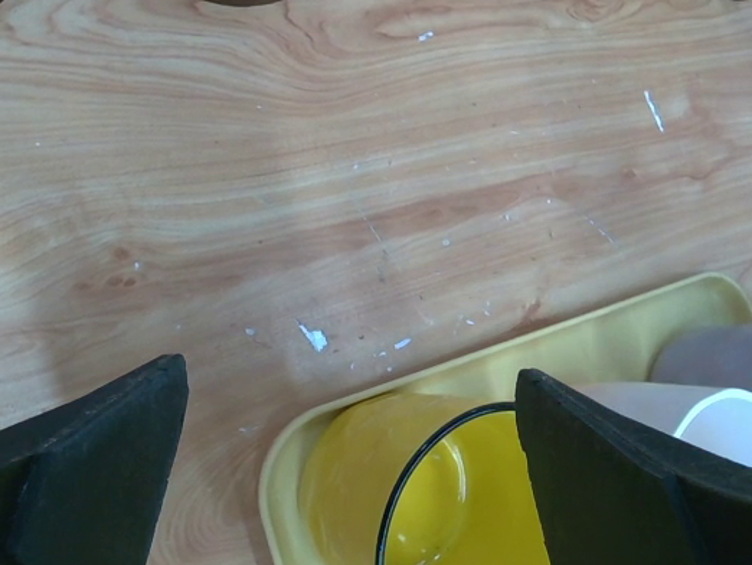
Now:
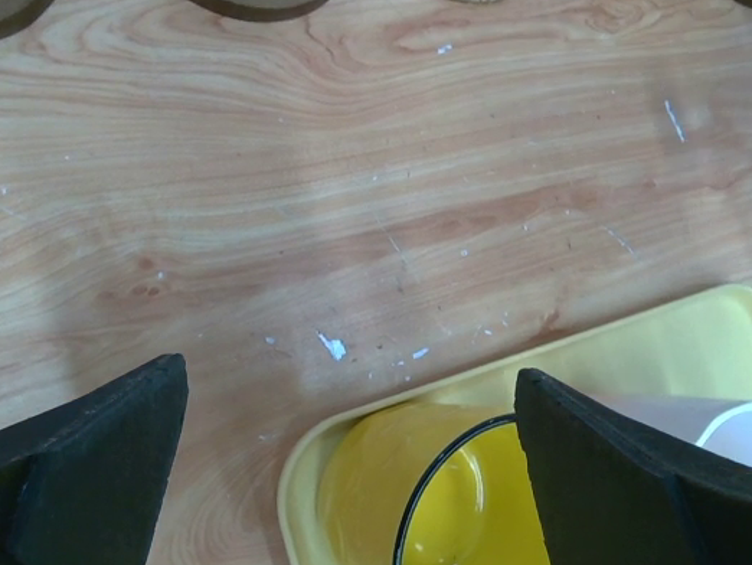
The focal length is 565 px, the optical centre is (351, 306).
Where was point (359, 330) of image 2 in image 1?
[340, 321]
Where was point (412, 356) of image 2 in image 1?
[394, 347]
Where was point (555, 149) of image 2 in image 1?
[536, 138]
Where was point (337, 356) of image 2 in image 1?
[318, 347]
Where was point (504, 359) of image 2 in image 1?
[487, 349]
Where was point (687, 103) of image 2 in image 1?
[667, 93]
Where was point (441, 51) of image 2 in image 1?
[422, 38]
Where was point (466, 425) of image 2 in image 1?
[448, 416]
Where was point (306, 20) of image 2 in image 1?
[285, 5]
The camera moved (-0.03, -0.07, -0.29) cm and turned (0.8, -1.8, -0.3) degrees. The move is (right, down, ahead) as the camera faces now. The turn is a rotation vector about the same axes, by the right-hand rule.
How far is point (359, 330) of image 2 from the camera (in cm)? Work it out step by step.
Same point in image 1: (340, 321)
Lens distortion: small
Corrected for the turn = (340, 321) rotated by (-0.8, 1.8, 0.3) degrees = (358, 329)
Disparity in x = 358 - 359 = -1 px, too small to triangulate
Depth ≈ 25.0 cm
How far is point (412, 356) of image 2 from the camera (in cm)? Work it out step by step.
Same point in image 1: (394, 347)
Lens distortion: small
Corrected for the turn = (394, 347) rotated by (-0.8, 1.8, 0.3) degrees = (412, 355)
Disparity in y = 355 - 356 = -1 px, too small to triangulate
Depth ≈ 25.8 cm
